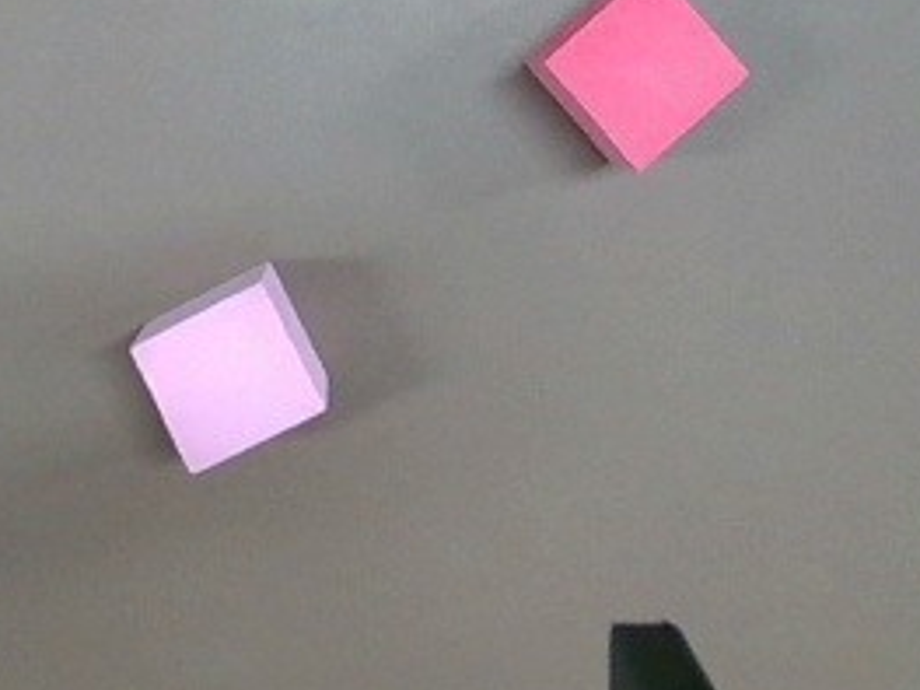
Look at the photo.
**Question:** The pink block at (232, 366): how wide? I need it in inches. Number only.
**Answer:** 2.7

**Question:** please estimate depth for the pink block at (232, 366)
I need it in inches. Number only.
**Answer:** 21.9

